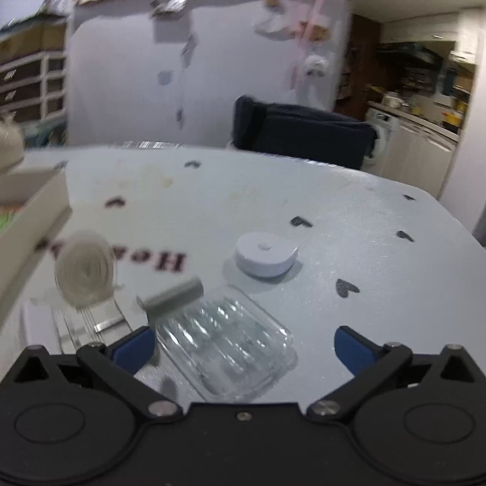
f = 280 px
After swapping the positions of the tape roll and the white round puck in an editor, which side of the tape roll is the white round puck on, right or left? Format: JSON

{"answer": "left"}

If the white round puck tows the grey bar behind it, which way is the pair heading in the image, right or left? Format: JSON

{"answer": "right"}

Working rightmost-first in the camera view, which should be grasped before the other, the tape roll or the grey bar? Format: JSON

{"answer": "the grey bar"}

